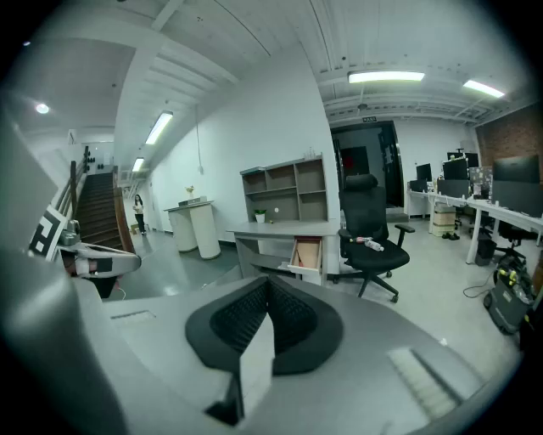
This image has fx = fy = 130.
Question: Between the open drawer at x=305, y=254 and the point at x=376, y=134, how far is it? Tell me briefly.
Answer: My estimate is 4.10 meters.

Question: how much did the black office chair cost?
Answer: can't tell from the photo

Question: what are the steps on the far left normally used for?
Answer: going between floors

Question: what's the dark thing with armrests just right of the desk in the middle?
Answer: It's a black office chair on wheels.

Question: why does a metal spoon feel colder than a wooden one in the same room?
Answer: Metal conducts heat away from your hand faster than wood does.

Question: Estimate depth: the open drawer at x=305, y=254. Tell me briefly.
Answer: Looks like 0.89 meters.

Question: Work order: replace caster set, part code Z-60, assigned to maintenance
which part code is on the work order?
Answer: The part code is Z-60.

